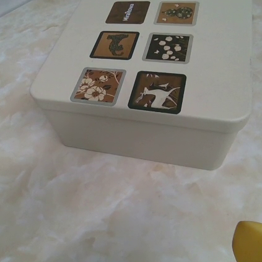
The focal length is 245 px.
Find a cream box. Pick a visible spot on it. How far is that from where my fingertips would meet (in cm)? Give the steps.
Where the fingertips would meet: pixel (112, 232), depth: about 9.4 cm
Cream box: pixel (163, 132), depth: about 19.8 cm
Forward = object depth - fingertip depth = 19.8 - 9.4 = 10.4 cm
Right of the fingertips: about 4.3 cm
Down from the fingertips: about -4.3 cm
Total distance = sqrt(forward^2 + right^2 + down^2) = sqrt(10.4^2 + 4.3^2 + (-4.3)^2) = 12.0 cm
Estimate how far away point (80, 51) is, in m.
0.228
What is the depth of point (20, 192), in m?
0.256
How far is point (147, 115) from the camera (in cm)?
18.3
